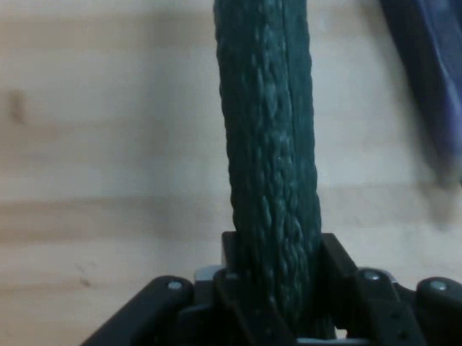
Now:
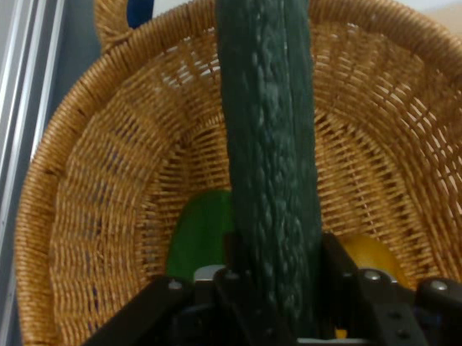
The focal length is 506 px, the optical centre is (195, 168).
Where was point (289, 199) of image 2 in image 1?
moved
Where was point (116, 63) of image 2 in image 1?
out of view
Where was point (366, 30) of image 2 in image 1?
out of view
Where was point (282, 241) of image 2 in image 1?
moved
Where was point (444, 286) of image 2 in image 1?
on the gripper
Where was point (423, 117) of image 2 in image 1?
out of view
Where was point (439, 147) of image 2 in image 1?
out of view
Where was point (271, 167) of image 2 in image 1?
moved
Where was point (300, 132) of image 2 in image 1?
moved
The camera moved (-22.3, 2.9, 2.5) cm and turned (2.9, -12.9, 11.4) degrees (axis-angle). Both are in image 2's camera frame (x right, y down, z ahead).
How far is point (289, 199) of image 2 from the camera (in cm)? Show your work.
Match in image 1: it moved, so can't triangulate
Estimated depth: about 15.6 cm
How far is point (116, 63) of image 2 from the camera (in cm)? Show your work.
Match in image 1: out of view, so can't triangulate
Estimated depth: about 30.5 cm
